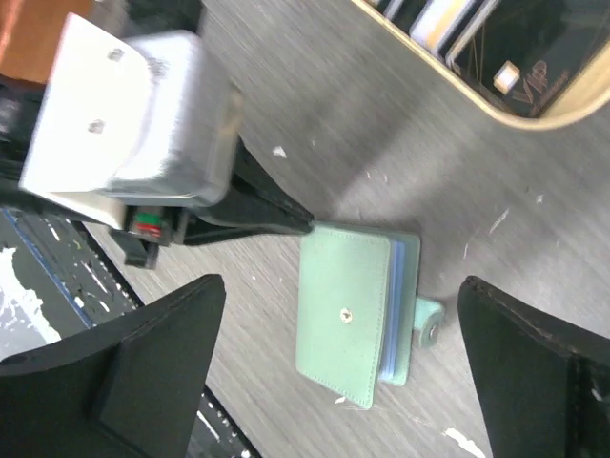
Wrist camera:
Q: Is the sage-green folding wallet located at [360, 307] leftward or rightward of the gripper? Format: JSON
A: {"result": "right"}
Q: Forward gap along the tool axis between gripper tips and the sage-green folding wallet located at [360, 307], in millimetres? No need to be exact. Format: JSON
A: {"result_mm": 42}
